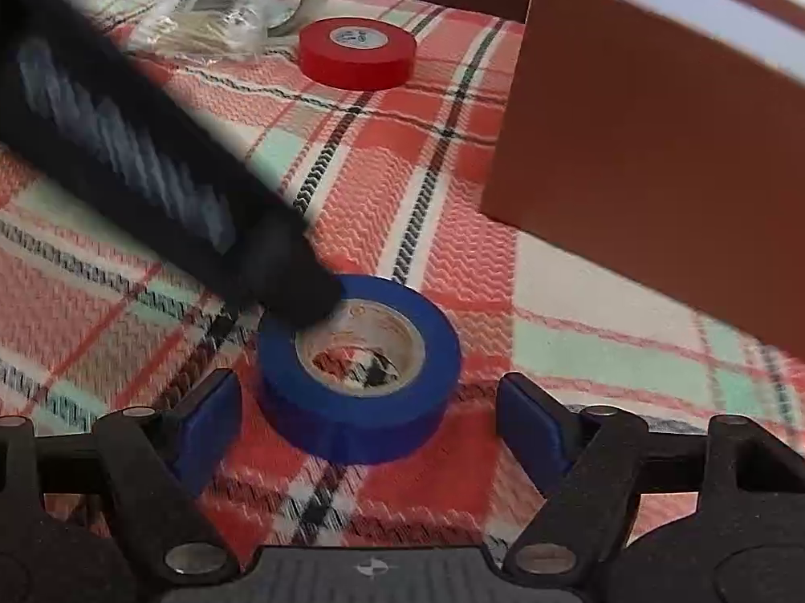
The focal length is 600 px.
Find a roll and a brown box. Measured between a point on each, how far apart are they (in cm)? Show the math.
Roll: pixel (359, 388), depth ≈ 15.2 cm
Brown box: pixel (698, 135), depth ≈ 18.2 cm
Difference across the image ≈ 13.7 cm
Depth difference = 18.2 - 15.2 = 3.0 cm
Total distance = sqrt(difference across the image^2 + depth difference^2) = sqrt(13.7^2 + 3.0^2) = 14.0 cm
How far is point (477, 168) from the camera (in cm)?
28.2
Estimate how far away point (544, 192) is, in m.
0.230
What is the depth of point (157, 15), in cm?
34.0
